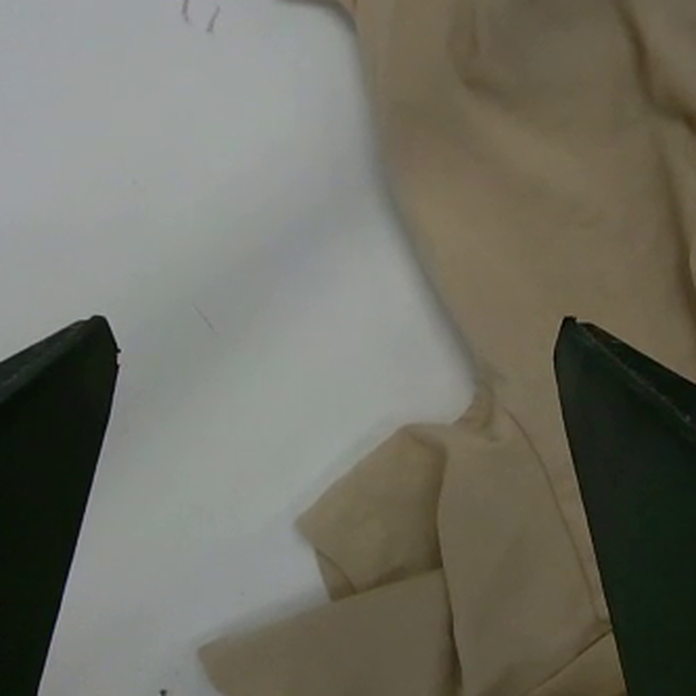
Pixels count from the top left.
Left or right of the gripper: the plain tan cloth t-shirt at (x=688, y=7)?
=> Right
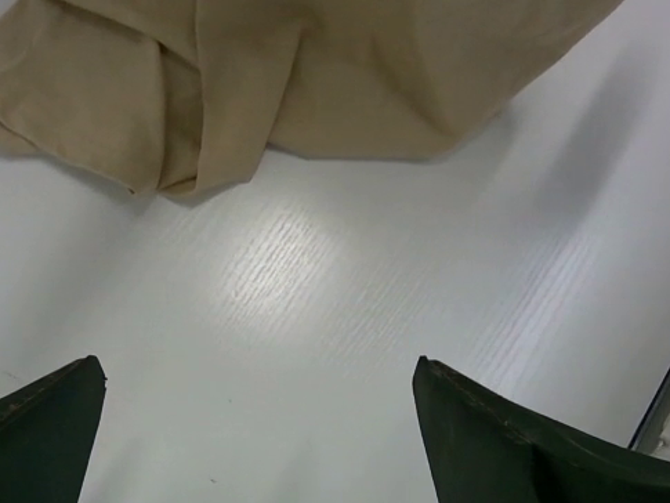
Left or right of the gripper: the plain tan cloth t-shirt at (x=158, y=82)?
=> Left
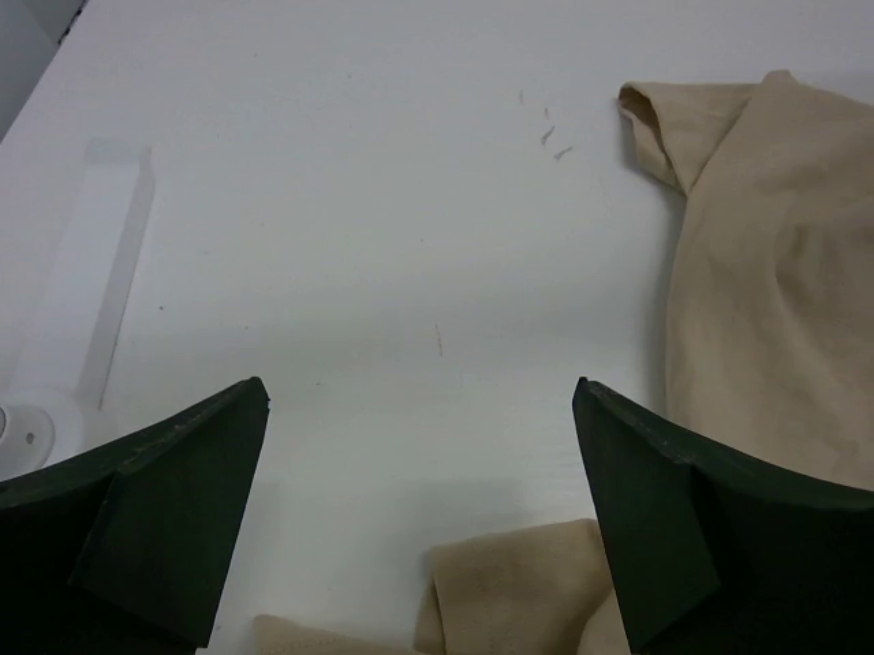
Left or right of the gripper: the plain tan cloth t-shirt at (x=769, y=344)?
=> Right
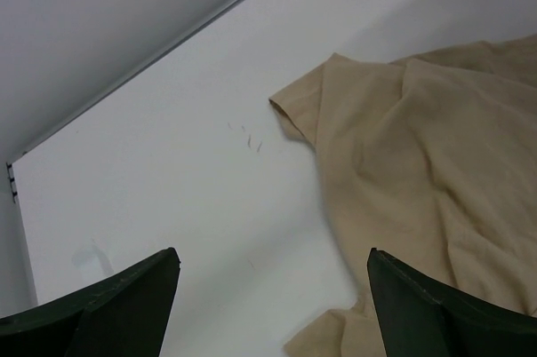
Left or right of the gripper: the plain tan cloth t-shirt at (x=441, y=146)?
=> Right
